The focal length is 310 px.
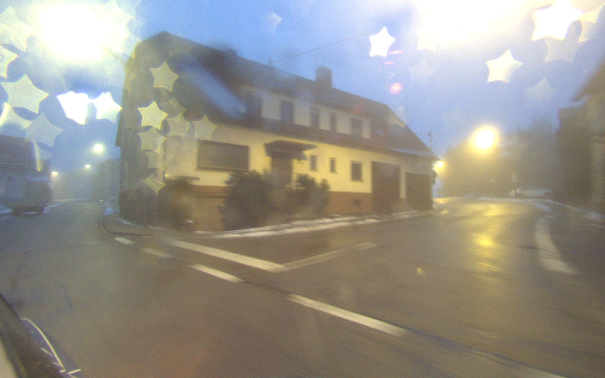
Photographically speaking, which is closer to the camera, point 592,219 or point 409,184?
point 592,219

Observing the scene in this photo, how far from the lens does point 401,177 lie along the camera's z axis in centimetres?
2426

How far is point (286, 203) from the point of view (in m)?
14.3

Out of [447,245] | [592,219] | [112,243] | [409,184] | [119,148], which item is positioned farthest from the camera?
[409,184]

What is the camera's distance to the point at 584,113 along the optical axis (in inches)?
784

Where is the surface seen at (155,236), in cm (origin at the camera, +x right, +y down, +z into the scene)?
(-498, 163, 1097)

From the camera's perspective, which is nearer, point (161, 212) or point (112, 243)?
point (112, 243)

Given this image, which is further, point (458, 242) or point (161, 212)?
point (161, 212)

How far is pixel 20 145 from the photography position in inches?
1601

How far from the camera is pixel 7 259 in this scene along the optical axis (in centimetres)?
740

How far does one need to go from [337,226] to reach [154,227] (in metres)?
7.97

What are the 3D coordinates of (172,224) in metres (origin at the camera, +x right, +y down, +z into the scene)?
(-5.01, 1.42, 12.61)

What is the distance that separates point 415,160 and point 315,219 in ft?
44.2

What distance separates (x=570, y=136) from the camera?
20.6 meters

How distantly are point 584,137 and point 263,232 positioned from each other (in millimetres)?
21543

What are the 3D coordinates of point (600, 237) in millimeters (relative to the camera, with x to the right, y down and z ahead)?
(8007, 1283, 8318)

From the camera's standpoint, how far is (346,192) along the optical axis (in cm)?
2044

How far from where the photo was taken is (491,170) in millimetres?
46389

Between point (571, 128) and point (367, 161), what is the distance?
13175mm

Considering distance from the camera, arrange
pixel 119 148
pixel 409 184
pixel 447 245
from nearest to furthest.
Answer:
pixel 447 245 → pixel 119 148 → pixel 409 184

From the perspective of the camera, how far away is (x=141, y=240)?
34.8 ft

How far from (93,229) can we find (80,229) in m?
0.50

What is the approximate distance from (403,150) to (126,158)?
1922 cm
